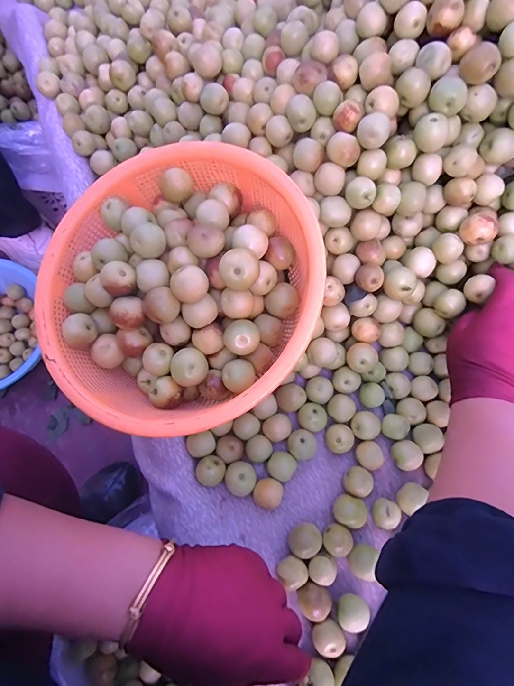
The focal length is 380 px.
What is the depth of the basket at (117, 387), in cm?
35.0
